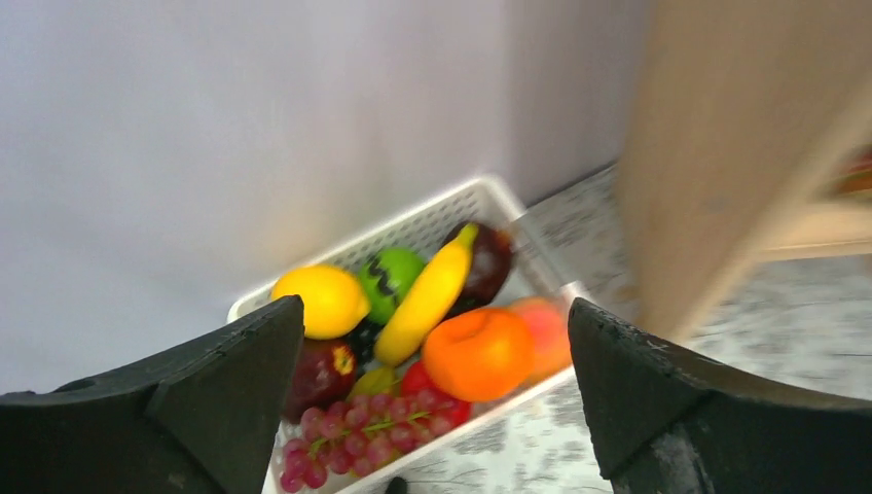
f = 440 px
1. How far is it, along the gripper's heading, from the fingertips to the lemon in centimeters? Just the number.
13
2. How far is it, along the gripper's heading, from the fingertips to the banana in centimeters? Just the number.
12
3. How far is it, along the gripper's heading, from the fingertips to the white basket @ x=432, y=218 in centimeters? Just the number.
24
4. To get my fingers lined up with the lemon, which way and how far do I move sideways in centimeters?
left 10
